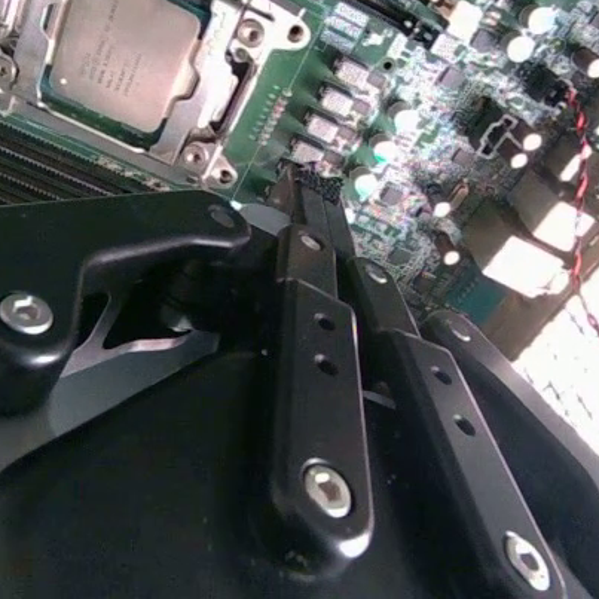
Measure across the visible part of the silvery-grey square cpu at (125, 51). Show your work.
Actual size ≈ 4.5 cm
Opposite edges: (61, 25), (195, 81)
Size in the image = √((195 − 61)² + (81 − 25)²) = 145 px
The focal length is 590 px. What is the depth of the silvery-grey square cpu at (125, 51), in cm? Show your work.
Depth = focal length × actual size / size in the image = 590 × 4.5 / 145 = 18.3 cm
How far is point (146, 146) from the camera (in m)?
0.204
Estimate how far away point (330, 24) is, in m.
0.186
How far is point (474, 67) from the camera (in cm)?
19.2
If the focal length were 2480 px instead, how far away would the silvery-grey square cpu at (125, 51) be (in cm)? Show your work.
Depth = focal length × actual size / size in the image = 2480 × 4.5 / 145 = 77.0 cm
